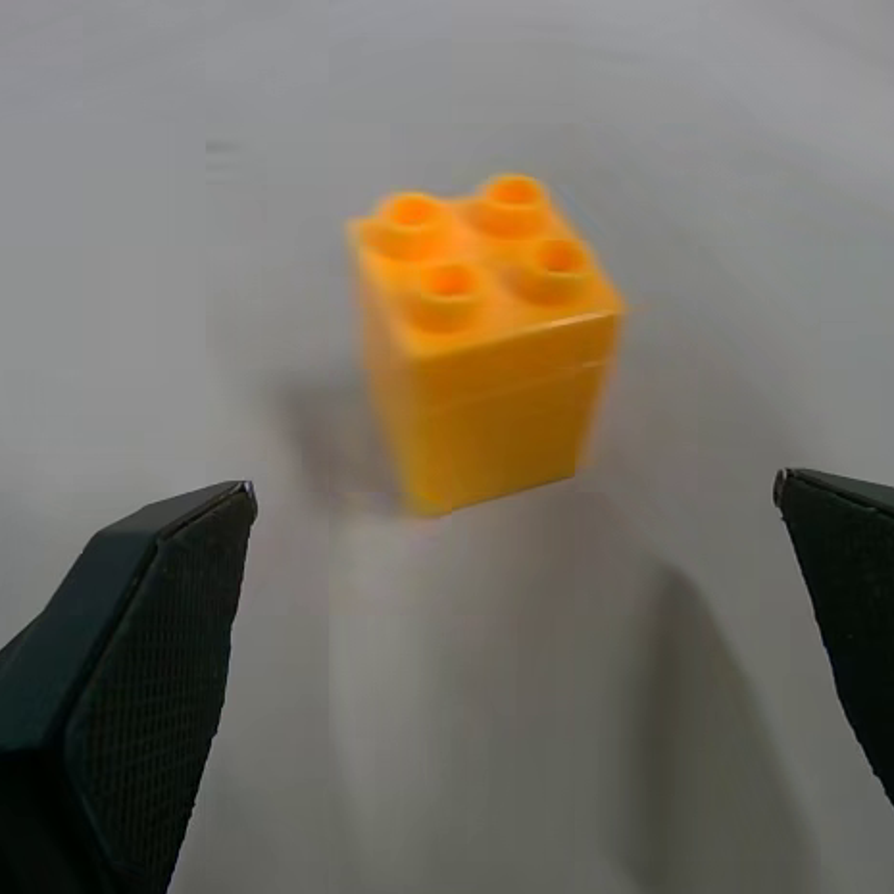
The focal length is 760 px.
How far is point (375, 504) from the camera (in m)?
0.132
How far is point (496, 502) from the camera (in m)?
0.132
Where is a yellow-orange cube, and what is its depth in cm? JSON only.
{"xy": [493, 312], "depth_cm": 10.8}
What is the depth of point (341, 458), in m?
0.137
